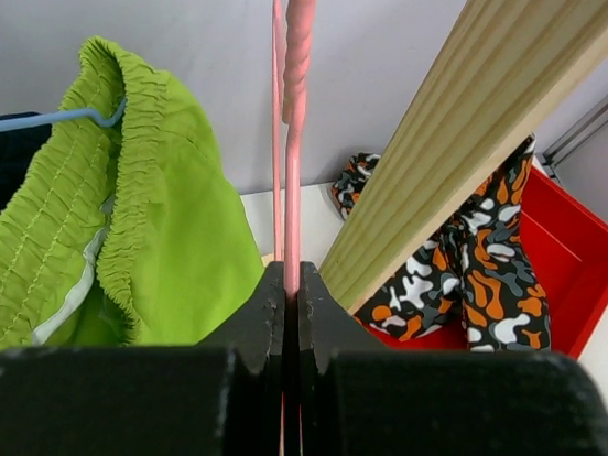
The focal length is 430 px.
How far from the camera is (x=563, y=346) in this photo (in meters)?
0.589

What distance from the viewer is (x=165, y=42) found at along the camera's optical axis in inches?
15.59

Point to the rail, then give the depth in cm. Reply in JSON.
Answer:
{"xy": [470, 118], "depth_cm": 17.2}

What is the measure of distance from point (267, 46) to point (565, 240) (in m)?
0.600

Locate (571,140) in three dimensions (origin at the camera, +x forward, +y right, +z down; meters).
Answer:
(0.824, 0.513, -0.168)

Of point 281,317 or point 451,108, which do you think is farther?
point 451,108

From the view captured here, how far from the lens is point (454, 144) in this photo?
0.605 feet

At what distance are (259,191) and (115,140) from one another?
46.2 cm

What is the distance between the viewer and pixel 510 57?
0.483ft

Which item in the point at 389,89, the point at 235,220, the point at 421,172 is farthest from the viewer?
the point at 389,89

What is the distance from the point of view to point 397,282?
57.4 cm

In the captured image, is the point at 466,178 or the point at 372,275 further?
the point at 372,275

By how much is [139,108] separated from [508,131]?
0.568 feet

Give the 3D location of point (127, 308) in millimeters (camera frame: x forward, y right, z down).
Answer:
(220, -91, 42)

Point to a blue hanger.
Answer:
[42,120]

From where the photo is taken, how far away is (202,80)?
0.450m

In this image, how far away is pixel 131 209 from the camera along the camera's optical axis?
231mm

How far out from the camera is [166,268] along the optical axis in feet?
1.111

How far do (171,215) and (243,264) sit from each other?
0.272 feet
